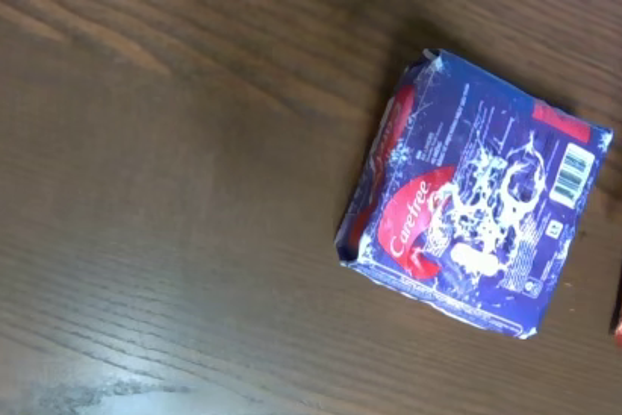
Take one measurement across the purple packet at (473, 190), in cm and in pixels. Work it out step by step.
Real size ≈ 12.5 cm
Endpoints: (427, 302), (516, 89)
Size in the image = sqrt((516 - 427)^2 + (302 - 89)^2) = 231 px
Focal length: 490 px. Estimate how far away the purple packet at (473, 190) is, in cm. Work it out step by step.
Distance from the camera = focal length * real size / size in the image = 490 * 12.5 / 231 = 26.5 cm
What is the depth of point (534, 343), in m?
0.34
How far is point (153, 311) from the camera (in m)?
0.30
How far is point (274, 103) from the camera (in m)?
0.30
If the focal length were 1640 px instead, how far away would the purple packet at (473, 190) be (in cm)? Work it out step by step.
Distance from the camera = focal length * real size / size in the image = 1640 * 12.5 / 231 = 88.7 cm
